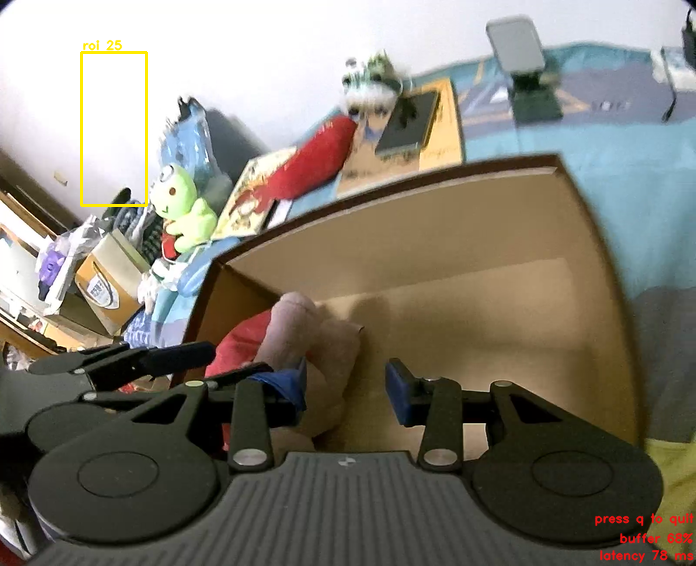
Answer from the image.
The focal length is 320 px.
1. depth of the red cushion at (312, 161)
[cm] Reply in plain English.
It's about 46.9 centimeters away.
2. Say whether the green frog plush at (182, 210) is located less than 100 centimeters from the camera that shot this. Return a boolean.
true
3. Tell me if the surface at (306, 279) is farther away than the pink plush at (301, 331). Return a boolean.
true
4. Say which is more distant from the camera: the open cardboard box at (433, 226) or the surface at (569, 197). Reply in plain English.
The open cardboard box at (433, 226) is further.
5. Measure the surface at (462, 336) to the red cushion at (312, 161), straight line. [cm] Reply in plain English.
About 34.8 centimeters, straight-line.
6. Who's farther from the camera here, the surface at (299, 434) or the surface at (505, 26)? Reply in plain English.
The surface at (505, 26) is further away.
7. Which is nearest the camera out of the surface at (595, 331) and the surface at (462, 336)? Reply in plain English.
The surface at (595, 331) is the nearer one.
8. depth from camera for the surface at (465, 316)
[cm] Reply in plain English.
I'd estimate 25.8 centimeters.
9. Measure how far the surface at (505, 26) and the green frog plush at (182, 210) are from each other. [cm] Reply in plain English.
Roughly 63.8 centimeters.
